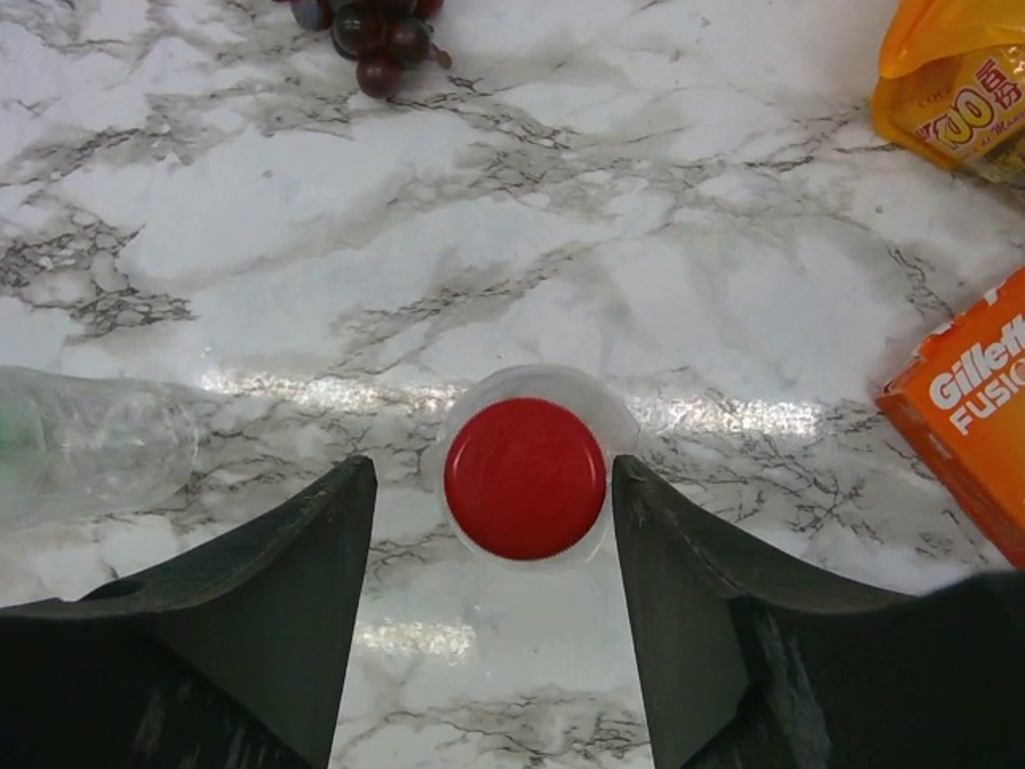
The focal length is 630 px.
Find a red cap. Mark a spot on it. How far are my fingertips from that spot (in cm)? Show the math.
Where the fingertips would meet: pixel (490, 471), depth ≈ 14.9 cm
Red cap: pixel (524, 465), depth ≈ 12.6 cm
Forward = object depth - fingertip depth = 12.6 - 14.9 = -2.3 cm
Right of the fingertips ≈ 0.8 cm
Down from the fingertips ≈ -0.4 cm
Straight-line distance = √(forward² + right² + down²) = √((-2.3)² + 0.8² + (-0.4)²) = 2.5 cm
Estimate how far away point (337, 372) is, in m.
0.31
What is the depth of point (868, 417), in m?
0.28
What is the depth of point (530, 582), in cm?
28.9
